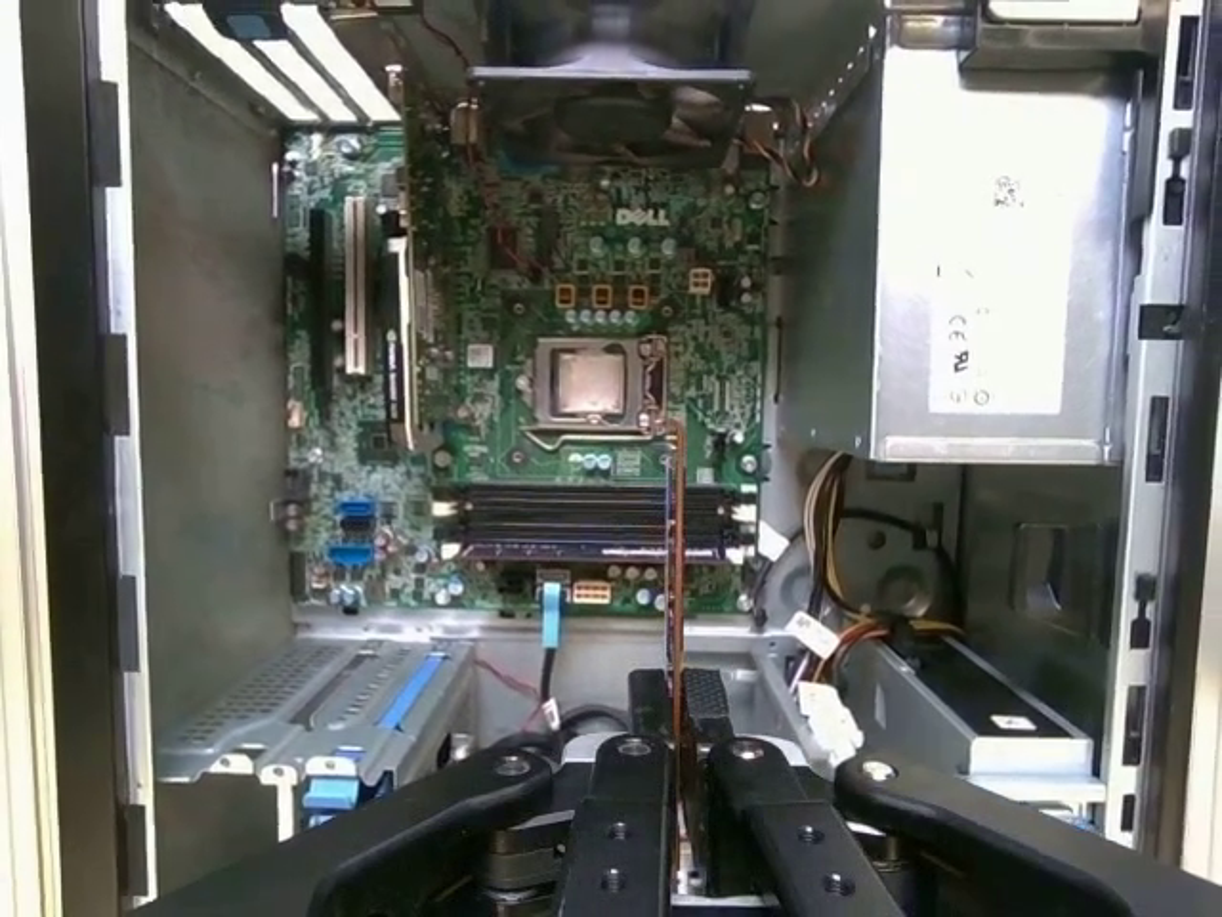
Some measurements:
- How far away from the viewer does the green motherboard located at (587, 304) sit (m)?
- 0.380 meters.
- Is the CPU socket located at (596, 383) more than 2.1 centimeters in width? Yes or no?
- Yes.
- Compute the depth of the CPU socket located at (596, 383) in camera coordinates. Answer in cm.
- 37.9 centimeters.
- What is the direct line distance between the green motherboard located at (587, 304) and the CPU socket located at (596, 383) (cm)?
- 4.0 centimeters.
